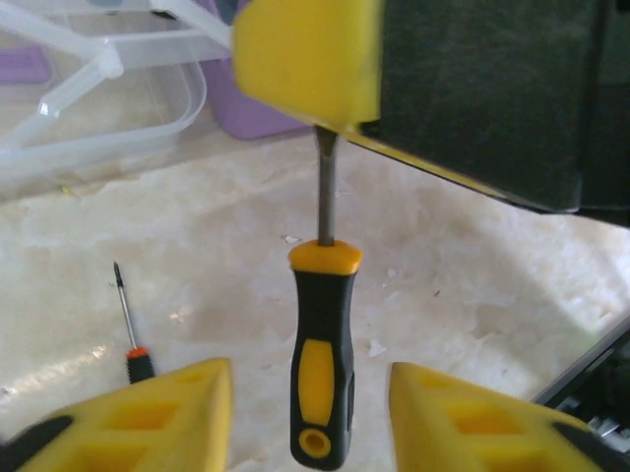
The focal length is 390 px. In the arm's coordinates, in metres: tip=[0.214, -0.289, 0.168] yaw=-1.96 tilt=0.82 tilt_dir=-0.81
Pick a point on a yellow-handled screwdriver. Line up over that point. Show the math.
Yellow-handled screwdriver: at (322, 365)
Where the gripper would land: (311, 380)
Error right in the picture ≈ 0.001 m
Error up in the picture ≈ 0.004 m
Picture right, in the arm's axes = (cos(yaw), sin(yaw)) = (cos(-1.96), sin(-1.96)) = (-0.379, -0.925)
Picture up, in the arm's axes = (-sin(yaw), cos(yaw)) = (0.925, -0.379)
Move = error right · picture right + error up · picture up = 0.001 · (-0.379, -0.925) + 0.004 · (0.925, -0.379) = (0.003, -0.002) m
Target = tip + move = (0.214, -0.289) + (0.003, -0.002) = (0.217, -0.291) m
Length of the move = √(0.003² + (-0.002)²) = 0.004 m
Lined up before the move (within 0.02 m)? 0.004 < 0.02, so yes
